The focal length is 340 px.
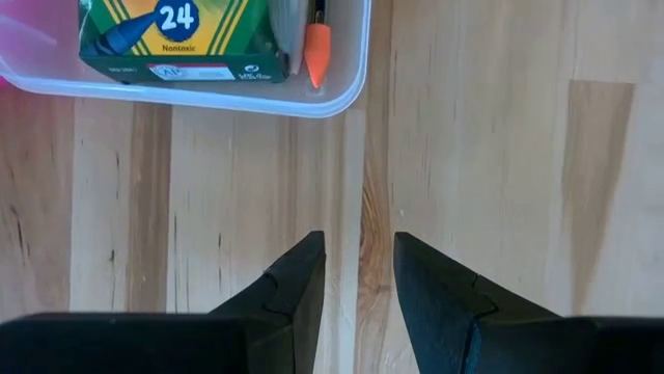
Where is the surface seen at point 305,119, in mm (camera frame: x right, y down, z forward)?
(-13, -31, 151)

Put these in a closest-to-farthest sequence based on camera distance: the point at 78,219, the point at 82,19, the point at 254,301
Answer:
the point at 254,301, the point at 82,19, the point at 78,219

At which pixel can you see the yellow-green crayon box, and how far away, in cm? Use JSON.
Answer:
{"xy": [182, 42], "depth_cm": 11.7}

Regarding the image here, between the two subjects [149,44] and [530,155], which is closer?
[149,44]

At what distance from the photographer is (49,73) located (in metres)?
0.132

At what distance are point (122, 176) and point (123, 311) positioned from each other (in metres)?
0.062

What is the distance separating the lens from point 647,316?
0.542ft

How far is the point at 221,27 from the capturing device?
117mm

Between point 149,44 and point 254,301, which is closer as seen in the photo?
point 254,301

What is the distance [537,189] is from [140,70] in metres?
0.181

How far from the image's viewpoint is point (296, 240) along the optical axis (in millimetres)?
155

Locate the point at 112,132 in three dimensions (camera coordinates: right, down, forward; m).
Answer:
(-0.100, -0.026, 0.149)

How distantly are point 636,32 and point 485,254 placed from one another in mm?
126

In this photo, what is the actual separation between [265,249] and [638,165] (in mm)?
184

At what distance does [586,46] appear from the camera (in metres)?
0.157

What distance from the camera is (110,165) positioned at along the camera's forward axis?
0.150m

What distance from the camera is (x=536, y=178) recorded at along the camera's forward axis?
0.161 metres

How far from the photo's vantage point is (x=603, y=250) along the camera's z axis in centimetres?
16.5
